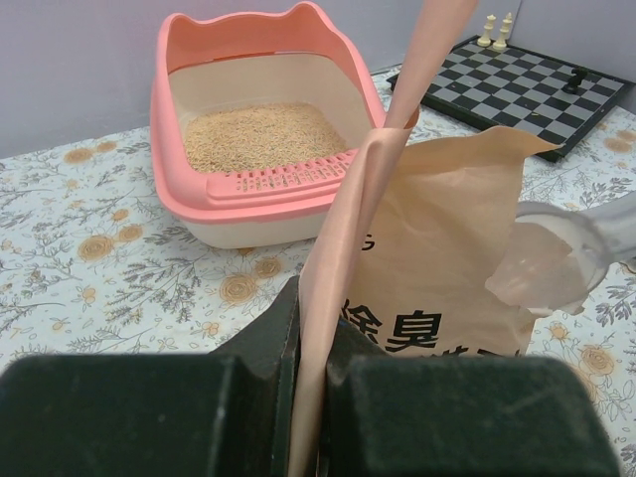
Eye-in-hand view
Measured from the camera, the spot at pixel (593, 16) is 71.4cm away.
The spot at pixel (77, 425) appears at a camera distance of 3.0cm.
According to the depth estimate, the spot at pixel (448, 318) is 15.5cm from the camera.
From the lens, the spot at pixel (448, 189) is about 12.6cm away.
